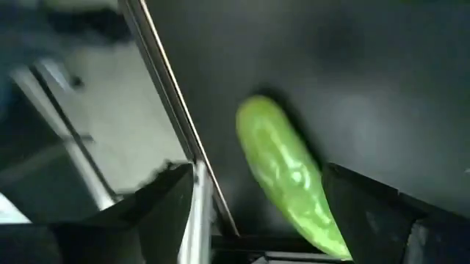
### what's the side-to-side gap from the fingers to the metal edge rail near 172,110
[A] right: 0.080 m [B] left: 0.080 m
B

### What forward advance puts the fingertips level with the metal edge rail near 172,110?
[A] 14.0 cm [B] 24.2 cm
A

